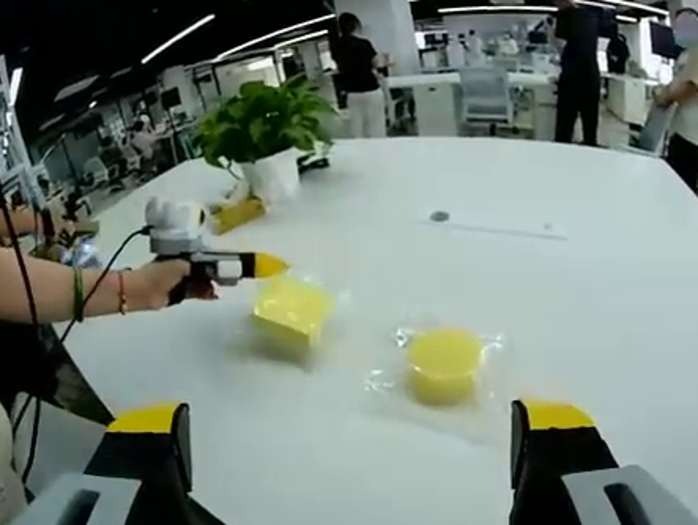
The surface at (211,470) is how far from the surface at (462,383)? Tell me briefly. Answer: The vector from the surface at (462,383) to the surface at (211,470) has a length of 28.3cm.
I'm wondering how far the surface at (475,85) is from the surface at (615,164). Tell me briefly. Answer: The surface at (615,164) and the surface at (475,85) sit about 246.4cm from each other.
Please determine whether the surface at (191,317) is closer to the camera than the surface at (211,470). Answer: Nope
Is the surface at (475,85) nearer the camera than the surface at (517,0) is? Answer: Yep
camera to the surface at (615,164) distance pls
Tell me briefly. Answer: Measured from the camera, the surface at (615,164) is 70.9cm away.
